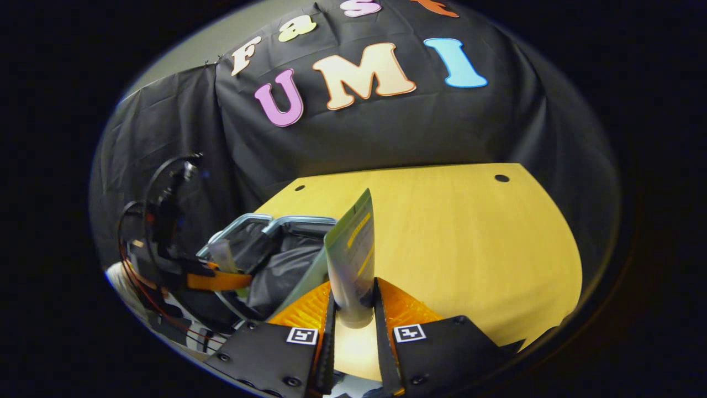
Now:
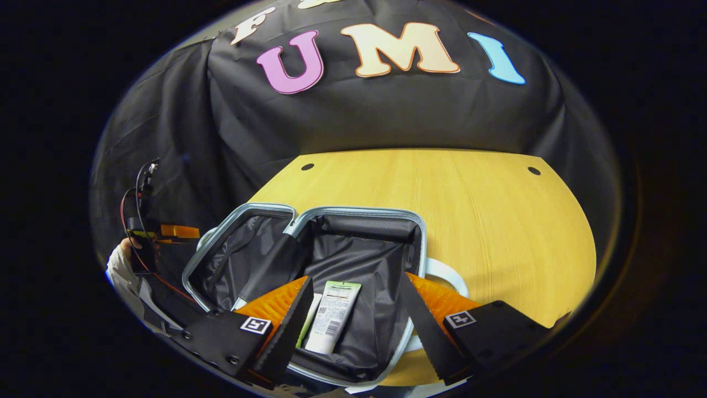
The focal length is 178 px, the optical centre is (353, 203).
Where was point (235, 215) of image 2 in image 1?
[237, 223]
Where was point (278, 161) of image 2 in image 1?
[280, 183]
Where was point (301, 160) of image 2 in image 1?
[297, 182]
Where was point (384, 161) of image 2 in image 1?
[356, 180]
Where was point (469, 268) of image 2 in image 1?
[387, 267]
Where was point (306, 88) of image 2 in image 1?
[293, 122]
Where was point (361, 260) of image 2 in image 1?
[307, 253]
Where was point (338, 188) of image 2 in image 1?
[314, 203]
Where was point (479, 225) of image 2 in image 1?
[413, 231]
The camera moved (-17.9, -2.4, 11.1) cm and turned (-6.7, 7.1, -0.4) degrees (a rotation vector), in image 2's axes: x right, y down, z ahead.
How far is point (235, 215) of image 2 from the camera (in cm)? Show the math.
Match in image 1: (237, 223)
Lens distortion: too large to triangulate
Estimated depth ≈ 38.7 cm
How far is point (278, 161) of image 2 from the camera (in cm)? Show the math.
Match in image 1: (280, 183)
Lens distortion: too large to triangulate
Estimated depth ≈ 76.5 cm
